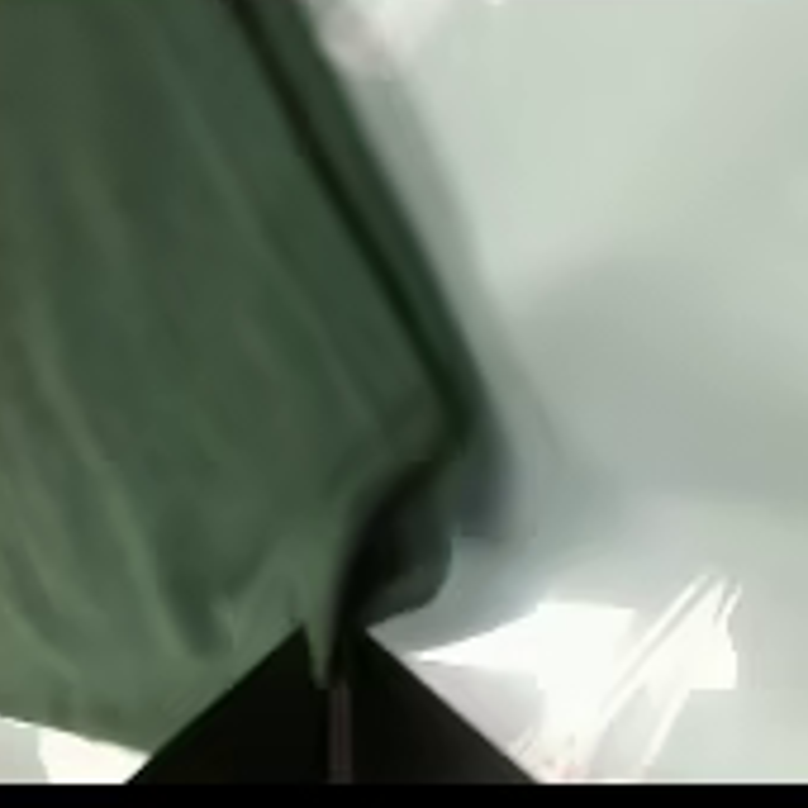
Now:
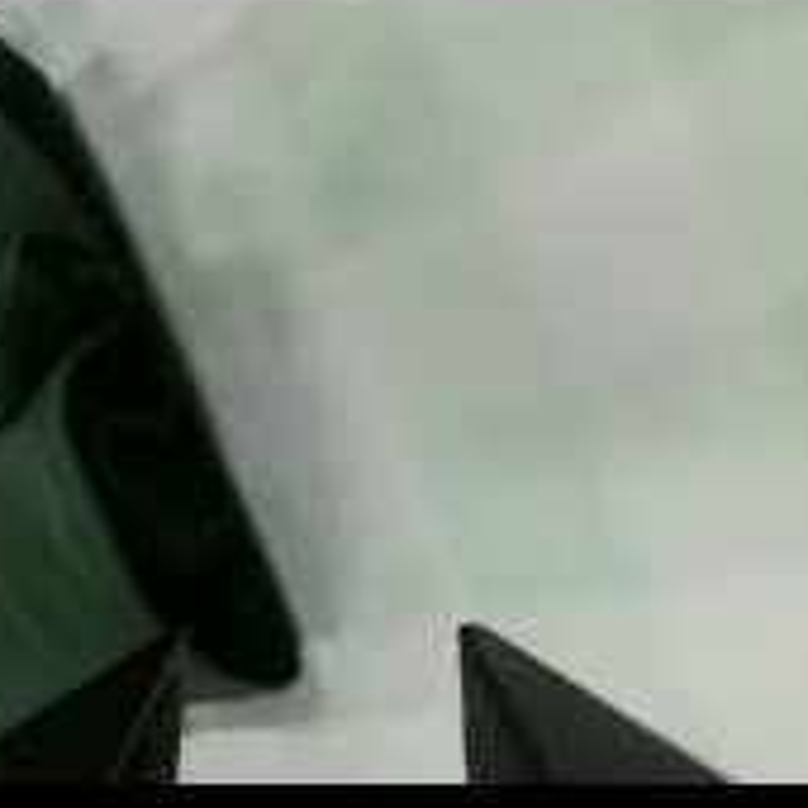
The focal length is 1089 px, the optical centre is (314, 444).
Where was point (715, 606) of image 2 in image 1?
out of view
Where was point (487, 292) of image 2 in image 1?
out of view
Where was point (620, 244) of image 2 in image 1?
out of view
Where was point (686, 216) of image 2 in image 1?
out of view
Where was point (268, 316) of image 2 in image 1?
out of view
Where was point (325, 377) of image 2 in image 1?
out of view
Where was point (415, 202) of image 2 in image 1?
out of view
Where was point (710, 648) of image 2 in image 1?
out of view
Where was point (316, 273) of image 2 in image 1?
out of view
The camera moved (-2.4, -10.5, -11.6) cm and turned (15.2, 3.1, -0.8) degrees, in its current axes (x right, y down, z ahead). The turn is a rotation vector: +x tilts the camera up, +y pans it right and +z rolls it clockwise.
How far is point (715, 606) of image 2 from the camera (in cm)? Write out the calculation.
In image 1: out of view, so can't triangulate
Depth by eye ≈ 21.1 cm
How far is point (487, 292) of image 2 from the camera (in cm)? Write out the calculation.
In image 1: out of view, so can't triangulate
Depth by eye ≈ 22.8 cm
